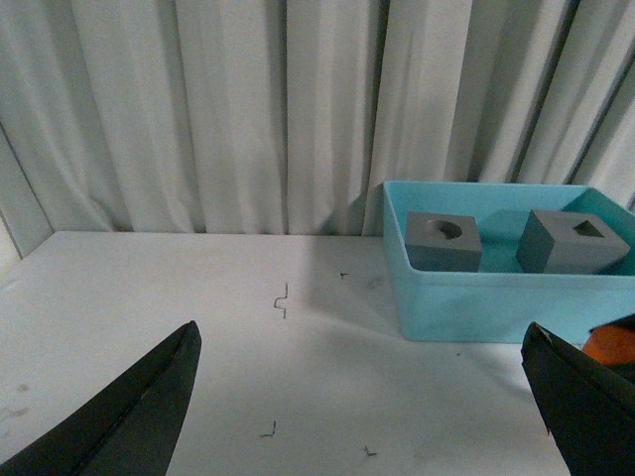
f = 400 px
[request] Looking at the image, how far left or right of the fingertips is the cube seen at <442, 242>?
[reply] 14.0 centimetres right, approximately.
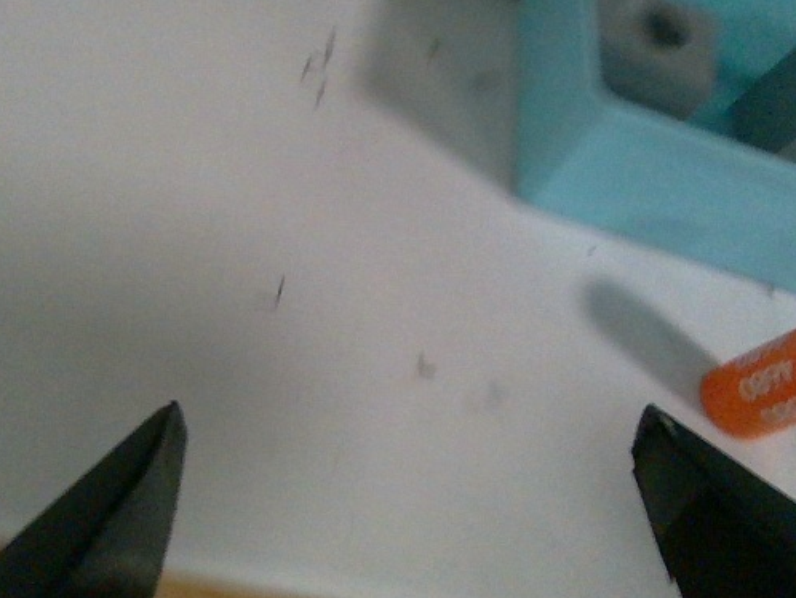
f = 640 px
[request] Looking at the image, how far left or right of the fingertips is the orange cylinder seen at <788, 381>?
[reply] 22.8 centimetres right, approximately.
